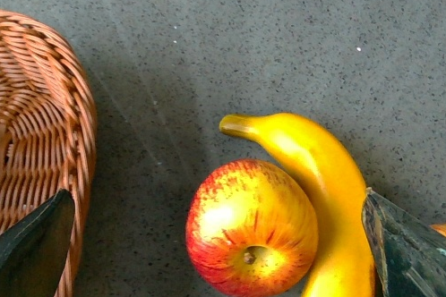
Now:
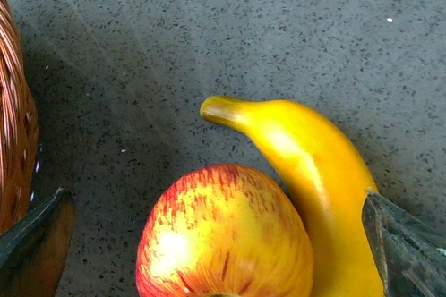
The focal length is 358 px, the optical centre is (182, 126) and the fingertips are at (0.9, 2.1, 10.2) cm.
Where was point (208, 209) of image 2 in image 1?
[239, 185]
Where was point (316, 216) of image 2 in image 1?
[317, 193]
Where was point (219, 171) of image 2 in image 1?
[243, 162]
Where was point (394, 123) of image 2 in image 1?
[370, 125]
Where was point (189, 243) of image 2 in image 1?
[228, 207]
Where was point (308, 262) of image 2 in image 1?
[313, 219]
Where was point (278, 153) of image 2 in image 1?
[284, 151]
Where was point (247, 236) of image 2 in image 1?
[269, 199]
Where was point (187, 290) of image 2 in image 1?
[230, 242]
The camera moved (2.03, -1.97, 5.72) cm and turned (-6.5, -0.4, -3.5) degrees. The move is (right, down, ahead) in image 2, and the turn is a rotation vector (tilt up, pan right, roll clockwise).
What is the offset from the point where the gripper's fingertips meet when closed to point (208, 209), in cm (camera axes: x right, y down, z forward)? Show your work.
Match in image 1: (239, 185)
Lens distortion: small
With the camera's turn undone = (239, 185) rotated by (6.5, 0.4, 3.5) degrees = (238, 147)
Disparity in y = 147 - 209 = -62 px
Pixels from centre = 147 - 126 = 21 px
Depth = (focal length * move down - pixels from centre * move ahead) / disparity = (358 * (-1.97) - 21 * 5.72) / (-62) = (-705.26 - 120.12) / (-62) = -825.38 / (-62) = 13.3 cm
Right of the camera = (x - centre x) * depth / focal length = (208 - 182) * 13.3 / 358 = 1.0 cm
Down from the camera = (y - centre y) * depth / focal length = (209 - 126) * 13.3 / 358 = 3.1 cm
From the fingertips = (right, down, depth) - fingertips = (1.0, 3.1, 13.3) - (0.9, 2.1, 10.2) = (0.1, 1.0, 3.1) cm
Between the fingers? no
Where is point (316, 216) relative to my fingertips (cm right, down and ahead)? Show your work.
Match in image 1: (317, 193)
Lens distortion: small
With the camera's turn undone = (317, 193) rotated by (6.5, 0.4, 3.5) degrees = (315, 160)
Disparity in y = 160 - 216 = -56 px
Pixels from centre = 160 - 126 = 34 px
Depth = (focal length * move down - pixels from centre * move ahead) / disparity = (358 * (-1.97) - 34 * 5.72) / (-56) = (-705.26 - 194.48) / (-56) = -899.74 / (-56) = 16.1 cm
Right of the camera = (x - centre x) * depth / focal length = (316 - 182) * 16.1 / 358 = 6.0 cm
Down from the camera = (y - centre y) * depth / focal length = (216 - 126) * 16.1 / 358 = 4.0 cm
From the fingertips = (right, down, depth) - fingertips = (6.0, 4.0, 16.1) - (0.9, 2.1, 10.2) = (5.1, 1.9, 5.9) cm
Between the fingers? no
